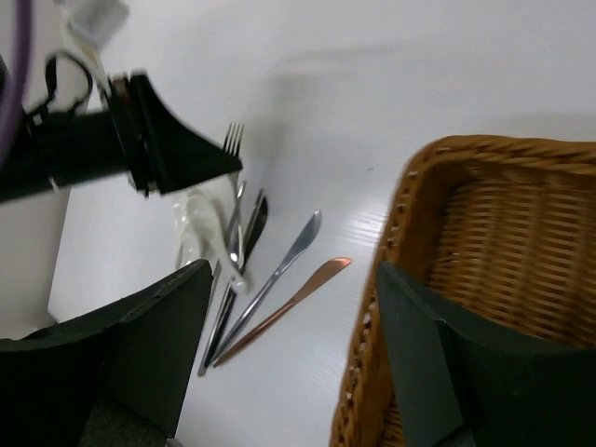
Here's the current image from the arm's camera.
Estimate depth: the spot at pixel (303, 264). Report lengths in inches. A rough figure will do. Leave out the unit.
14
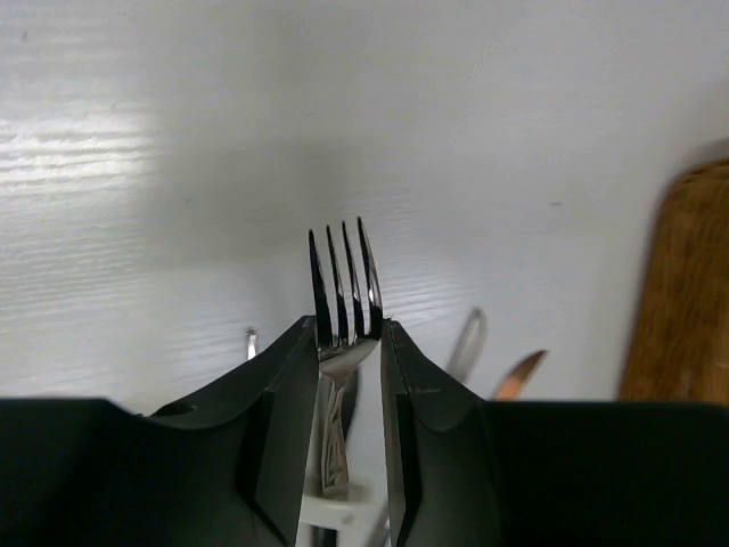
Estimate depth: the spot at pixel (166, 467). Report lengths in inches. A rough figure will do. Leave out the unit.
2
